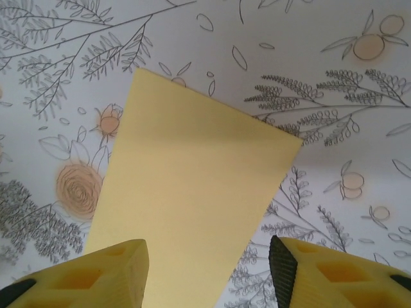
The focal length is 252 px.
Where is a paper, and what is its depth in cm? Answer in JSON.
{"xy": [193, 193], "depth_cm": 14.3}
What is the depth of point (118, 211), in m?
0.161
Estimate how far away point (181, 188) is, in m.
0.145
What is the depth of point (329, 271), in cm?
7.2
